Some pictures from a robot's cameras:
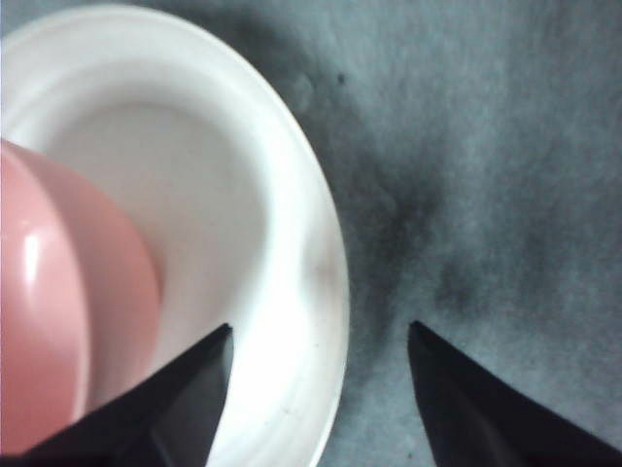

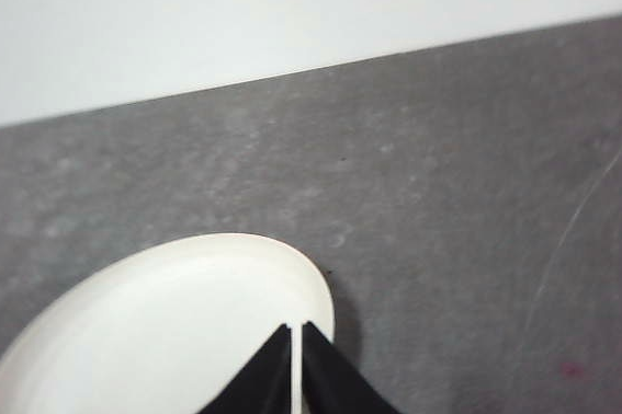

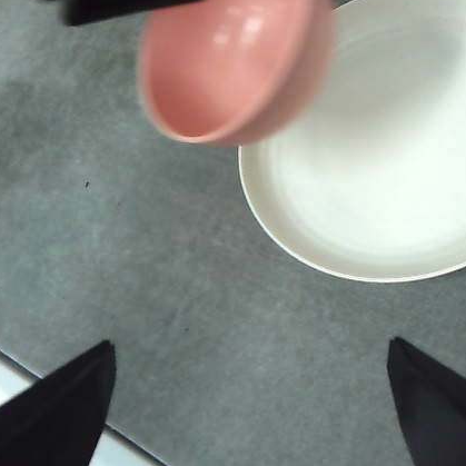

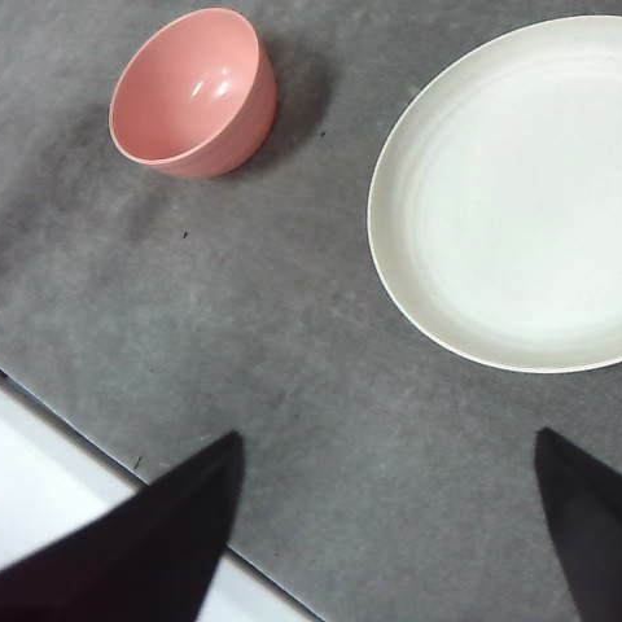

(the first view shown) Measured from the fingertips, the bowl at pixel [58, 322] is 4.9 inches away.
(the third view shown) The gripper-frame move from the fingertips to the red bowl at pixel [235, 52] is 0.4 inches left, 2.6 inches up and 9.1 inches forward.
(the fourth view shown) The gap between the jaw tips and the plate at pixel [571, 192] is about 9.5 inches.
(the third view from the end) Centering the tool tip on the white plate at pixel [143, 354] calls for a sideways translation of 3.7 inches left.
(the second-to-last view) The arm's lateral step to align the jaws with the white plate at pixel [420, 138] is 4.3 inches right.
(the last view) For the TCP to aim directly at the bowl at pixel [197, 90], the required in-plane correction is 5.9 inches left and 2.6 inches up.
